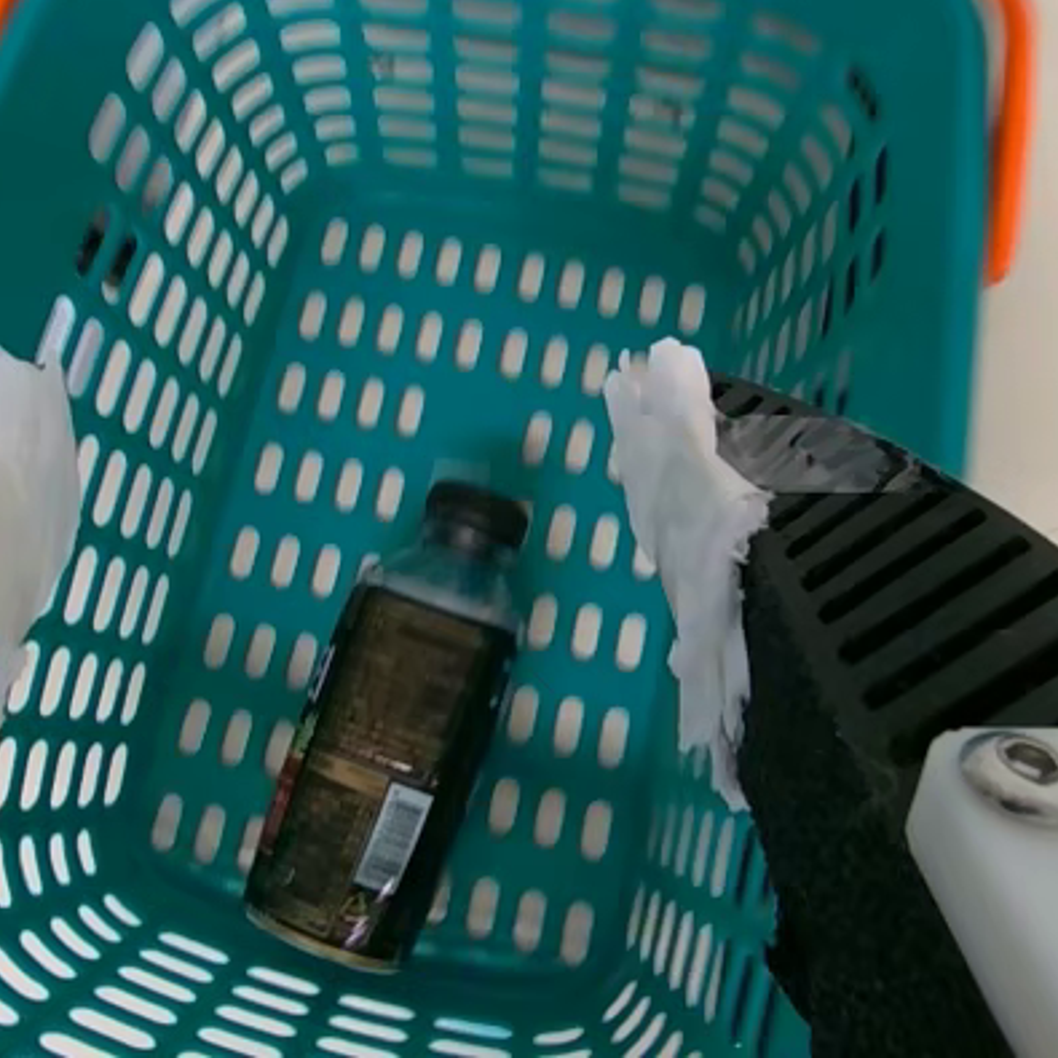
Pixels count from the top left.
Do you know how wide the coffee bottle @ (387, 762) is?
6.2 centimeters.
Which of the two, the basket @ (52, 17) or the coffee bottle @ (387, 762), is further from the camera?
The coffee bottle.
The coffee bottle @ (387, 762) length?
16.2 centimeters.
how far away is the coffee bottle @ (387, 762) from the basket @ (52, 17)
25.3 centimeters.
